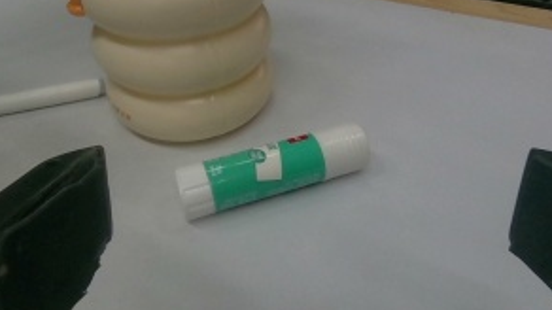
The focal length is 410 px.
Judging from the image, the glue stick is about nine centimetres long.
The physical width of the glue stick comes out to two centimetres.
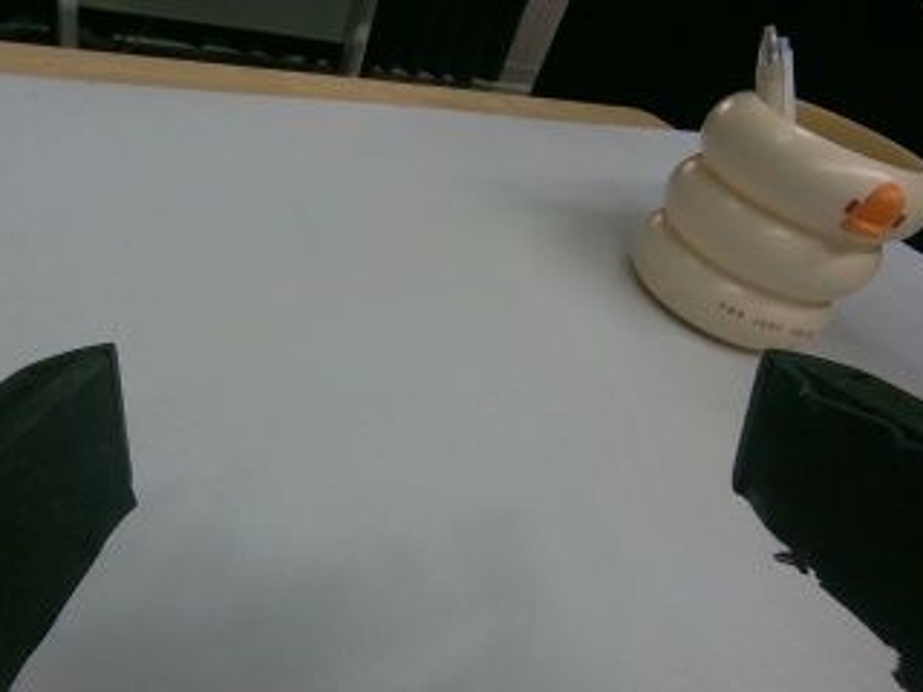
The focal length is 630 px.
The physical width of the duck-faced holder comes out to nine centimetres.
